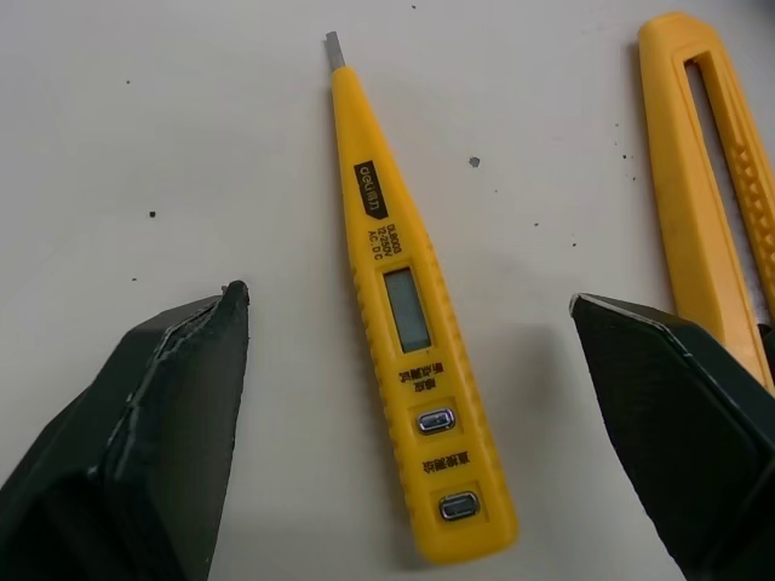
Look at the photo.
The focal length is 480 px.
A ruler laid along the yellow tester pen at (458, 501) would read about 0.111 meters.
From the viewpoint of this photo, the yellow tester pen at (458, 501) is 0.084 meters away.
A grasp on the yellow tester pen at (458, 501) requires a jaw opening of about 0.017 meters.
